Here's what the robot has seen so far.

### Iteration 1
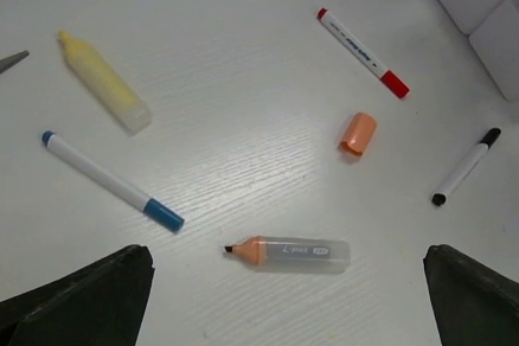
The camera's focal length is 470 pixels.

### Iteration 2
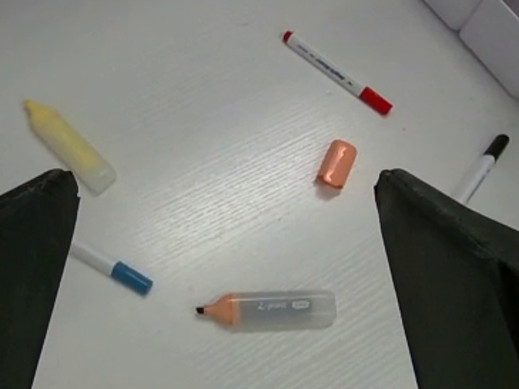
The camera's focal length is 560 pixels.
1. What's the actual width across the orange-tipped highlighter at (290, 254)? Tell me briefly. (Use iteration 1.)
I'd say 27 mm.
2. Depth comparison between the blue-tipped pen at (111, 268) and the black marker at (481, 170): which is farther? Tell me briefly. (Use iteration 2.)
It would be the black marker.
